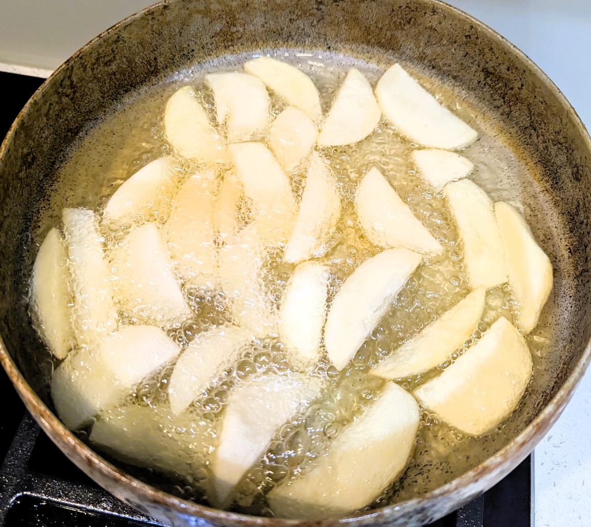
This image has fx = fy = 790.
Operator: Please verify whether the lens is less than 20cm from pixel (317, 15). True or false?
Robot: False.
